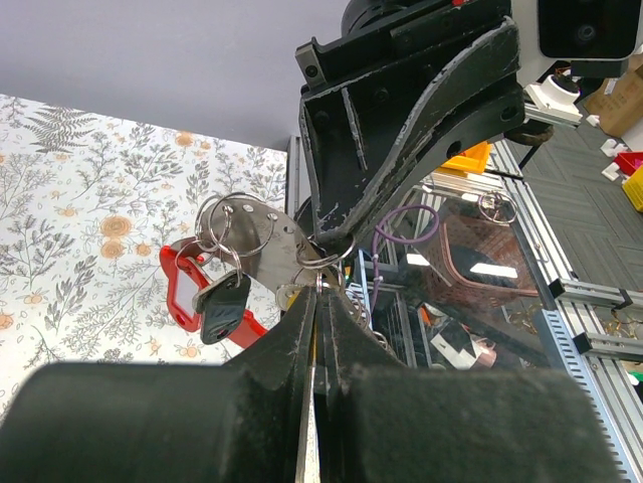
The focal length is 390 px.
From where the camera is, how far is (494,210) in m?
0.843

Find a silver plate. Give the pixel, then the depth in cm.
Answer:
[278, 264], 15.3 cm

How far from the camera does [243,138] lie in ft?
2.623

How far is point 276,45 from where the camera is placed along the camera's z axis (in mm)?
664

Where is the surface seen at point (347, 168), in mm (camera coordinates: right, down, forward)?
(10, -33, 166)

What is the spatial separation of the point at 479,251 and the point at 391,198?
646 mm

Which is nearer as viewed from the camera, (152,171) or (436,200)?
(152,171)

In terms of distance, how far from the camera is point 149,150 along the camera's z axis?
66.5 centimetres

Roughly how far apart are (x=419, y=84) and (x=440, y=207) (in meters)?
0.651

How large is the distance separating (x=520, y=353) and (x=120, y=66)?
830mm

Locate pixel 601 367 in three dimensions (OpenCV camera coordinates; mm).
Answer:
(467, 203, 651)

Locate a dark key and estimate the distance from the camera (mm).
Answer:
(223, 310), 174 mm

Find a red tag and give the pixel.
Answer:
(181, 292)

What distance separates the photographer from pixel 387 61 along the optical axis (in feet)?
0.586

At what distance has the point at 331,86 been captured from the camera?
186 mm

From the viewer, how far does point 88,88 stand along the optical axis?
0.696 meters

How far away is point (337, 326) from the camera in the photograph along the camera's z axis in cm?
10.0

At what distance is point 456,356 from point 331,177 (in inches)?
19.70

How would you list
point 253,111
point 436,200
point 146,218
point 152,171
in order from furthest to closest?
point 436,200
point 253,111
point 152,171
point 146,218
